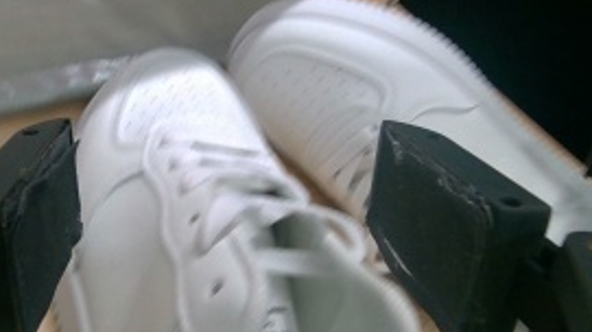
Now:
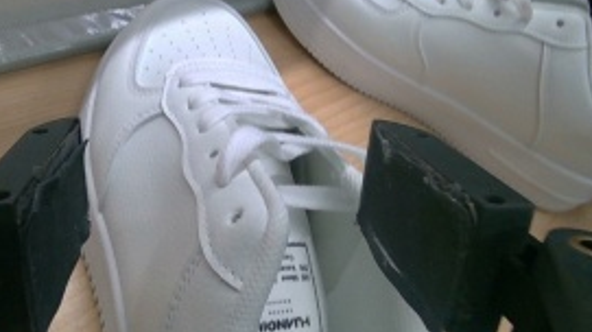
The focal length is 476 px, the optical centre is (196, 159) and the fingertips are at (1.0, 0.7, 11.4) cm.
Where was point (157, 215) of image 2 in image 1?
[133, 280]
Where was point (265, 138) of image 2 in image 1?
[246, 202]
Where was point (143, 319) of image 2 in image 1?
out of view
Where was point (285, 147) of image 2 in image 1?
[265, 210]
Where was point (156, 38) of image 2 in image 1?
[139, 92]
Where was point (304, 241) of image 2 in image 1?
[285, 306]
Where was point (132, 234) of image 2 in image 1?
[107, 299]
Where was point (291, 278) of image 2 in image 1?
out of view
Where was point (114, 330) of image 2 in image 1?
out of view
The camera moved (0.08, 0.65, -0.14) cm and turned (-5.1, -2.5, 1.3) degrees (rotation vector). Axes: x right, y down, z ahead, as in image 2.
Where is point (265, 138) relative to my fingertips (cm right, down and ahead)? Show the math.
Same point in image 1: (246, 202)
Lens distortion: small
With the camera's turn undone = (246, 202) rotated by (5.1, 2.5, -1.3) degrees = (267, 158)
Shift in y = 158 - 138 = 20 px
Pixels from centre = 158 - 159 = -1 px
Depth = (focal length · move down - pixels from centre · move ahead) / shift = (476 · 0.65 - (-1) · (-0.14)) / 20 = (309.4 - 0.14) / 20 = 309.26 / 20 = 15.5 cm
Right of the camera = (x - centre x) · depth / focal length = (265 - 196) · 15.5 / 476 = 2.2 cm
Down from the camera = (y - centre y) · depth / focal length = (138 - 159) · 15.5 / 476 = -0.7 cm
From the fingertips = (right, down, depth) - fingertips = (2.2, -0.7, 15.5) - (1.0, 0.7, 11.4) = (1.2, -1.4, 4.1) cm
Would closing now pinch that exact spot? no
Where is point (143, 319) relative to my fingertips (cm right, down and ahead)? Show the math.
Same point in image 1: out of view, so can't triangulate
Depth ≈ 15.1 cm
Right of the camera = (x - centre x) · depth / focal length = (143 - 196) · 15.1 / 476 = -1.7 cm
Down from the camera = (y - centre y) · depth / focal length = (319 - 159) · 15.1 / 476 = 5.1 cm
From the fingertips = (right, down, depth) - fingertips = (-1.7, 5.1, 15.1) - (1.0, 0.7, 11.4) = (-2.7, 4.4, 3.7) cm
Would closing now pinch that exact spot? no
